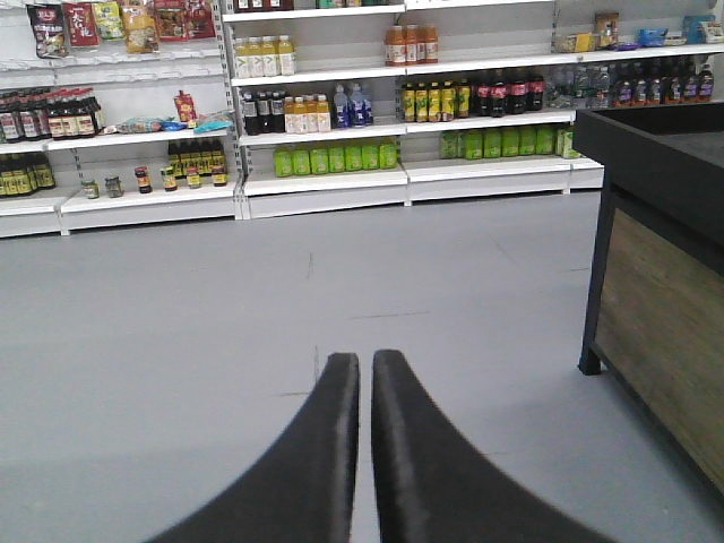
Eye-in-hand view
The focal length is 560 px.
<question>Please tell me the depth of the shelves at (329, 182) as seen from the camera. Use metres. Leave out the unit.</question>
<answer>3.07</answer>
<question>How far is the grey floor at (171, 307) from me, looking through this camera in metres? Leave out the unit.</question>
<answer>2.14</answer>
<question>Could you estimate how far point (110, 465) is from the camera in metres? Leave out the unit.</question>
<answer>1.41</answer>
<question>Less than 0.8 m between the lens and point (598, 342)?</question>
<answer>No.</answer>
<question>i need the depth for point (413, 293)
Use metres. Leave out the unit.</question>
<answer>2.19</answer>
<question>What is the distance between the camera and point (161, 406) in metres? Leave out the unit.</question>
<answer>1.60</answer>
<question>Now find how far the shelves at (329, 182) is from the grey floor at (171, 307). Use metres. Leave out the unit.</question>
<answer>1.24</answer>
